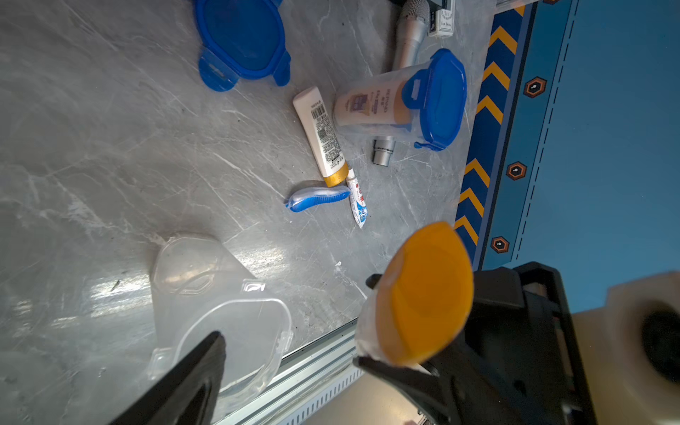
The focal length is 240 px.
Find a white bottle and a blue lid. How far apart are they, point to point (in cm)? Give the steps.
White bottle: pixel (308, 102), depth ≈ 27.6 cm
Blue lid: pixel (437, 86), depth ≈ 22.7 cm
Gap in the image plane ≈ 12.9 cm
Depth gap = 27.6 - 22.7 = 4.9 cm
Total distance = √(gap in the image plane² + depth gap²) = √(12.9² + 4.9²) = 13.8 cm
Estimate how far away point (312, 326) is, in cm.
39.6
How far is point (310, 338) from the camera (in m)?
0.397
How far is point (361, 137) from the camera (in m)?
0.382
